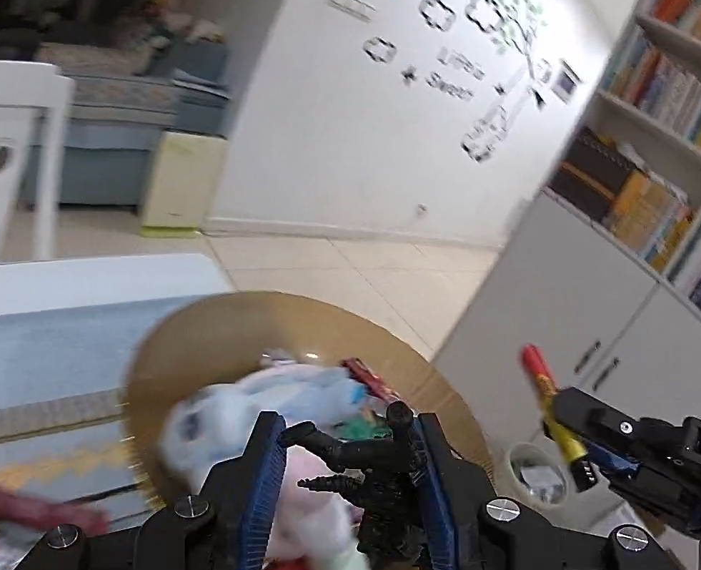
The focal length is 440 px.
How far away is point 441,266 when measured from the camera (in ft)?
9.942

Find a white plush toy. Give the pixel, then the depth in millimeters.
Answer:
(235, 415), 241 millimeters

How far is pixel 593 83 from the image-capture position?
10.472 ft

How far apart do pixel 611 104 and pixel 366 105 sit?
1312mm

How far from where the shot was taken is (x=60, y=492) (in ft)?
0.716

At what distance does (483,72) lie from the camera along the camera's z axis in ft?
8.129

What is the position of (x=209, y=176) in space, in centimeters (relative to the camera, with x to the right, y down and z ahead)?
(-63.2, -49.6, 187.7)

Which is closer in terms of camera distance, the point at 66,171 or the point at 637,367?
the point at 637,367

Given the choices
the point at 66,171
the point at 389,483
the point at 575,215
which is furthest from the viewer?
the point at 66,171

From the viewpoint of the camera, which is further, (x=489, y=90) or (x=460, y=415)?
(x=489, y=90)

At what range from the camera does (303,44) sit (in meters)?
1.773

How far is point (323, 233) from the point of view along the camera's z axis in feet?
8.483

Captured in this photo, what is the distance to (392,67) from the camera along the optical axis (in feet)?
6.955

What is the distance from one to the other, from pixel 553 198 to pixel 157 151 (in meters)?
1.560

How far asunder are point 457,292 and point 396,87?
1.322m

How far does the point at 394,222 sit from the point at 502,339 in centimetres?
156.6

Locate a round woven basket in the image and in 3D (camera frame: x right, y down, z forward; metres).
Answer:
(442, 401), at (0.080, 0.100, 0.367)

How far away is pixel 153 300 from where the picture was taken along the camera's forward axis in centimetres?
40.8

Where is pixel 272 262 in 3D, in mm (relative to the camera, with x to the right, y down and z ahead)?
(-381, -110, 2137)
